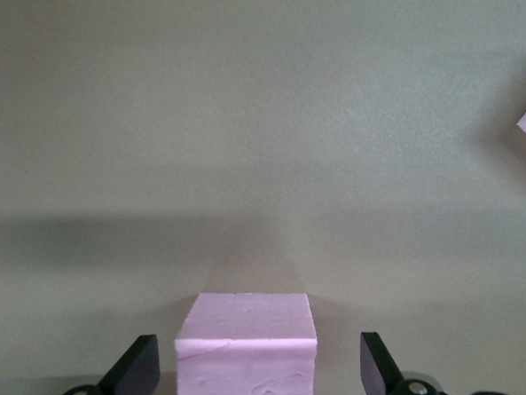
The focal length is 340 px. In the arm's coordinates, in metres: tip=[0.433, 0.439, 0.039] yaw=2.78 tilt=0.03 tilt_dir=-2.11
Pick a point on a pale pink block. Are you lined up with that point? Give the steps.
Pale pink block: pixel (244, 364)
Where the gripper would land: (259, 339)
Error right in the picture ~ -0.005 m
Error up in the picture ~ 0.000 m
Picture right, in the arm's axes = (cos(yaw), sin(yaw)) = (cos(2.78), sin(2.78)) = (-0.935, 0.354)
Picture up, in the arm's axes = (-sin(yaw), cos(yaw)) = (-0.354, -0.935)
Move = error right * picture right + error up * picture up = -0.005 * (-0.935, 0.354) + 0.000 * (-0.354, -0.935) = (0.005, -0.002) m
Goal = tip + move = (0.433, 0.439) + (0.005, -0.002) = (0.438, 0.437) m
Distance to move = sqrt(0.005**2 + (-0.002)**2) = 0.005 m
Lined up (within 0.02 m)? 0.005 < 0.02, so yes
